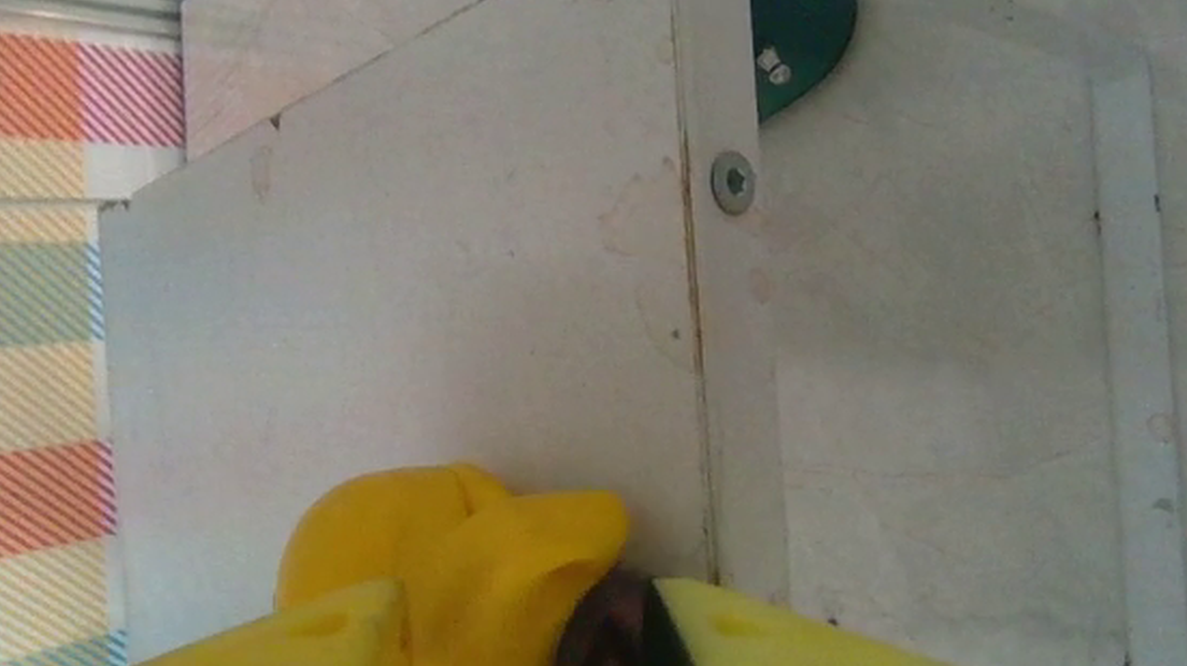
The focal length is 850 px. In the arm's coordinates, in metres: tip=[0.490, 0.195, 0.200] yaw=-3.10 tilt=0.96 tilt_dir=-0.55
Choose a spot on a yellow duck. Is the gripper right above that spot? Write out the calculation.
Yellow duck: pixel (448, 527)
Where the gripper would land: (526, 622)
Error right in the picture ≈ -0.018 m
Error up in the picture ≈ 0.007 m
Picture right, in the arm's axes = (cos(yaw), sin(yaw)) = (cos(-3.10), sin(-3.10)) = (-0.999, -0.042)
Picture up, in the arm's axes = (-sin(yaw), cos(yaw)) = (0.042, -0.999)
Move = error right * picture right + error up * picture up = -0.018 * (-0.999, -0.042) + 0.007 * (0.042, -0.999) = (0.018, -0.006) m
New position = tip + move = (0.490, 0.195) + (0.018, -0.006) = (0.508, 0.189) m
Distance to move = sqrt(0.018^2 + (-0.006)^2) = 0.019 m
Lined up (within 0.02 m)? 0.019 < 0.02, so yes
